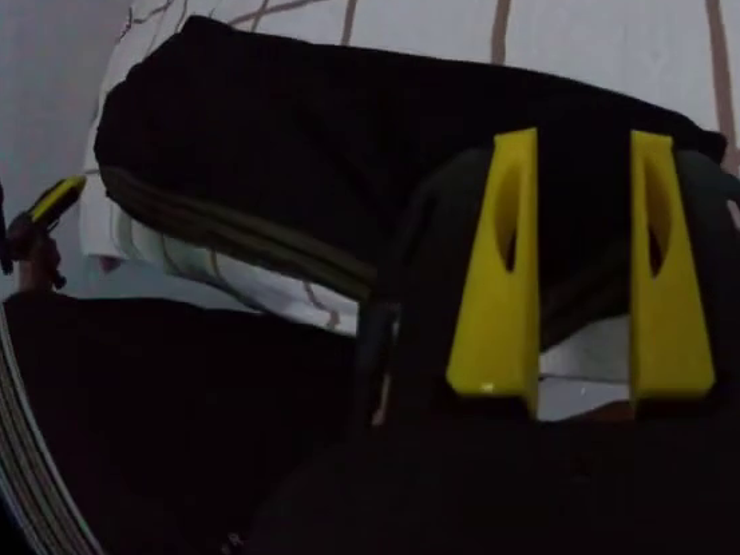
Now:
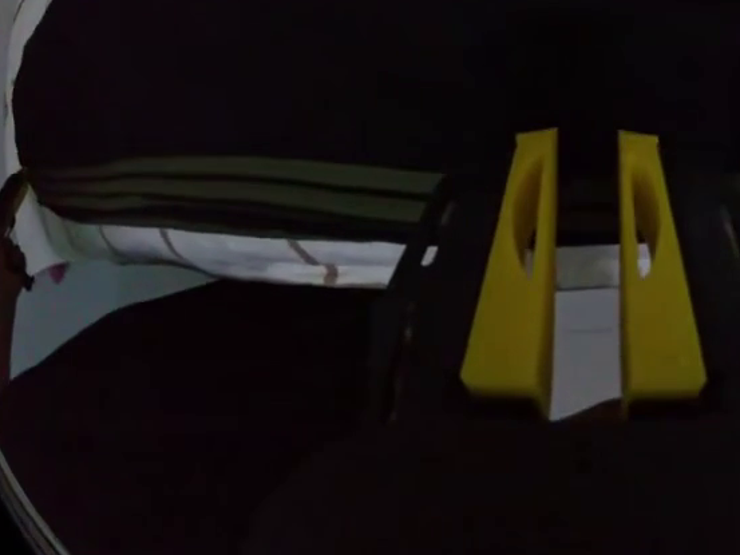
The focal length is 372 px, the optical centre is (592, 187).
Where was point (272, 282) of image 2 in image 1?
[286, 318]
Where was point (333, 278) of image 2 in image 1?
[334, 324]
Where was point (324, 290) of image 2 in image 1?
[326, 334]
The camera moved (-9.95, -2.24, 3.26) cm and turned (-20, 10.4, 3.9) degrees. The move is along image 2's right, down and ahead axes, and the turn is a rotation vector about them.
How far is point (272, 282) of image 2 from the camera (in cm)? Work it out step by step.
Match in image 1: (286, 318)
Lens distortion: too large to triangulate
Estimated depth ≈ 27.4 cm
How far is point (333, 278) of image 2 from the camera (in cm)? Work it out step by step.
Match in image 1: (334, 324)
Lens distortion: too large to triangulate
Estimated depth ≈ 27.8 cm
